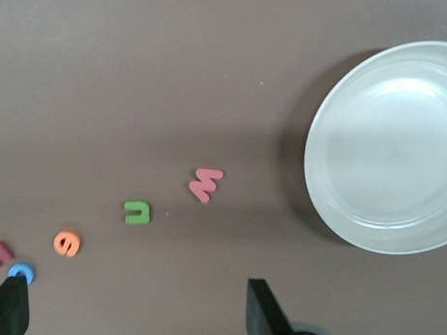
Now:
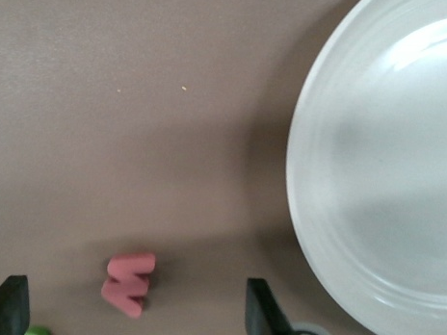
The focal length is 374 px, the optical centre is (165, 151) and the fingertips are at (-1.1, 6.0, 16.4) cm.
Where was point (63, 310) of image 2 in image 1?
[161, 192]
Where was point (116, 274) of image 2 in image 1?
[200, 176]
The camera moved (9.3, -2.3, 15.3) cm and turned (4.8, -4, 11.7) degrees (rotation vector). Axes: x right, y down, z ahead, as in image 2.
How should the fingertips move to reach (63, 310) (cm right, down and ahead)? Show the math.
In image 1: (161, 192)
Lens distortion: small
With the camera's turn undone = (161, 192) rotated by (-4.8, 4, -11.7) degrees = (199, 221)
Disparity in x = 199 - 63 = 136 px
Pixels from centre = 199 - 165 = 34 px
Depth = (focal length × move right - pixels from centre × move ahead) / disparity = (374 × 9.3 - 34 × 15.3) / 136 = (3478.2 - 520.2) / 136 = 2958 / 136 = 21.8 cm
Right of the camera = (x - centre x) × depth / focal length = (63 - 165) × 21.8 / 374 = -5.9 cm
Down from the camera = (y - centre y) × depth / focal length = (310 - 151) × 21.8 / 374 = 9.3 cm
Offset = (right, down, depth) - fingertips = (-5.9, 9.3, 21.8) - (-1.1, 6.0, 16.4) = (-4.8, 3.3, 5.4) cm
Would the fingertips close on that exact spot? no
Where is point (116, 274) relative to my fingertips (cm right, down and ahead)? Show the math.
In image 1: (200, 176)
Lens distortion: small
With the camera's turn undone = (200, 176) rotated by (-4.8, 4, -11.7) degrees = (234, 197)
Disparity in x = 234 - 116 = 118 px
Pixels from centre = 234 - 165 = 69 px
Depth = (focal length × move right - pixels from centre × move ahead) / disparity = (374 × 9.3 - 69 × 15.3) / 118 = (3478.2 - 1055.7) / 118 = 2422.5 / 118 = 20.5 cm
Right of the camera = (x - centre x) × depth / focal length = (116 - 165) × 20.5 / 374 = -2.7 cm
Down from the camera = (y - centre y) × depth / focal length = (274 - 151) × 20.5 / 374 = 6.7 cm
Offset = (right, down, depth) - fingertips = (-2.7, 6.7, 20.5) - (-1.1, 6.0, 16.4) = (-1.6, 0.7, 4.1) cm
Would the fingertips close on that exact spot? no
